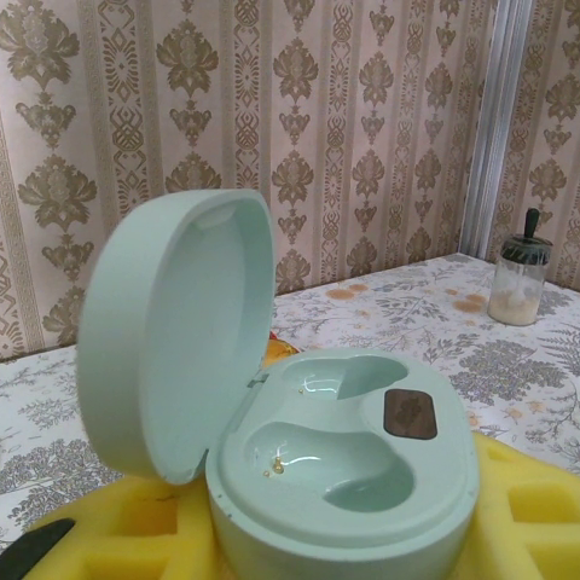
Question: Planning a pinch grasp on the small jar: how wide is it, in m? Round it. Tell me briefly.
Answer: roughly 0.06 m

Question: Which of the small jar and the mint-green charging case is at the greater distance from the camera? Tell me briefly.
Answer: The small jar, it's more distant.

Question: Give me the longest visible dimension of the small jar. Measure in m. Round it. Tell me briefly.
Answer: Looks like 0.12 m.

